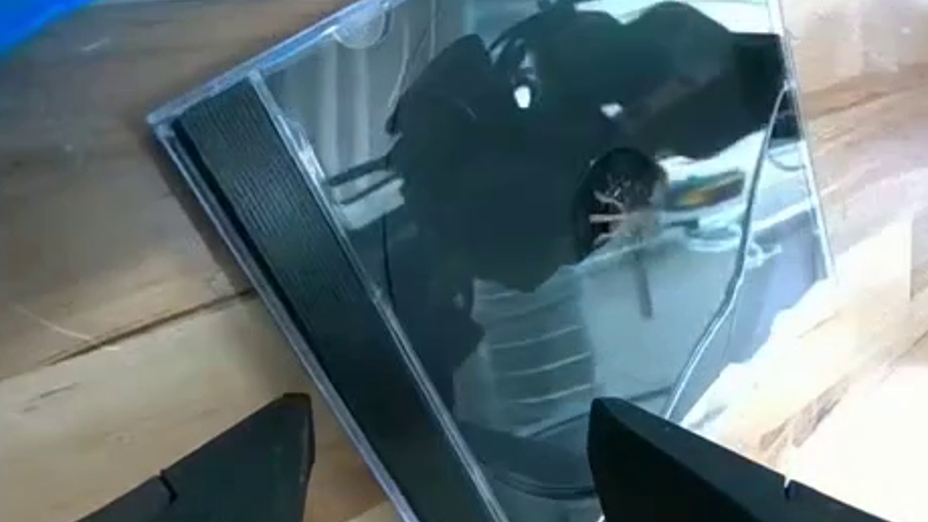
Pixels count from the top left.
[request] Where does the case sit laterally compared with the fingertips?
[reply] 8 millimetres right
[request] Along the tool's pointing axis, how far past the tip is the case?
[reply] 28 millimetres
[request] Which direction along the image's vertical axis must the gripper shift to point at the case?
[reply] up
